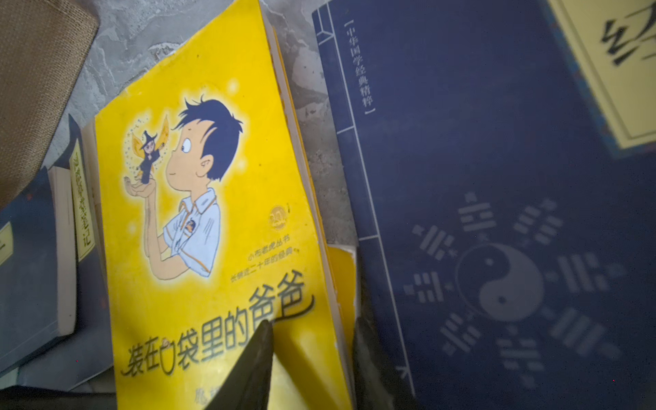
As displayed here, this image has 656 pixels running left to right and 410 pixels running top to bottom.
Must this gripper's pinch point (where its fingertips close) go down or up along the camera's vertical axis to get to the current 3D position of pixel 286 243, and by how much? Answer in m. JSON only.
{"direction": "up", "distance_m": 0.035}

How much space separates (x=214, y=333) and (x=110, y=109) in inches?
6.34

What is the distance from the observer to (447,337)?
0.087 meters

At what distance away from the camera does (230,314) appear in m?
0.101

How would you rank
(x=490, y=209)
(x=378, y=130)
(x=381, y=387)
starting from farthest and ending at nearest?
(x=378, y=130), (x=490, y=209), (x=381, y=387)

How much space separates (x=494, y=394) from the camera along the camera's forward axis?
7.9 cm

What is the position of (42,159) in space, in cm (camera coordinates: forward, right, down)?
(24.5, -29.2, -4.3)

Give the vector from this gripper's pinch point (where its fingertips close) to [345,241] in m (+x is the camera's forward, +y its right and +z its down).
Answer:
(0.026, 0.015, -0.031)

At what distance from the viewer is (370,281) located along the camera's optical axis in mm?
99

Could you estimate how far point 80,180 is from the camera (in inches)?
7.48

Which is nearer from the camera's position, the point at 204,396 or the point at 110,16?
the point at 204,396

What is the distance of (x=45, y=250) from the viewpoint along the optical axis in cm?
18.3

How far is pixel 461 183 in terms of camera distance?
0.089 m

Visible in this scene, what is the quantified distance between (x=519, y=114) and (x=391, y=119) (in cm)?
4.5

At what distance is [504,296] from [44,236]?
30.7 cm

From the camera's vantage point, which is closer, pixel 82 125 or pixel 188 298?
pixel 188 298

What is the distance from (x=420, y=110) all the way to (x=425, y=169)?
0.024m

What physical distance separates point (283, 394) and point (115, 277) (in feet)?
0.409

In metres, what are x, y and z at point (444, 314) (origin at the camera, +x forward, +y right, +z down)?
(0.087, 0.049, 0.040)

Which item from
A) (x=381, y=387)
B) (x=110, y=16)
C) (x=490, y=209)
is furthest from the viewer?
(x=110, y=16)

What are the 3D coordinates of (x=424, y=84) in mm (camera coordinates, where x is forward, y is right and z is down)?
(98, 47, -47)

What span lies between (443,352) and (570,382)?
35 millimetres

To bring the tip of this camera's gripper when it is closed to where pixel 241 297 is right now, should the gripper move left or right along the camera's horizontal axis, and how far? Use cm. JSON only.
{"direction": "left", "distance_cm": 3.3}

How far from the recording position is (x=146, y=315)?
12.5cm

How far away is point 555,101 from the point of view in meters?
0.080

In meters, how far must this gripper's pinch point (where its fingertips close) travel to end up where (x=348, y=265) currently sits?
0.029
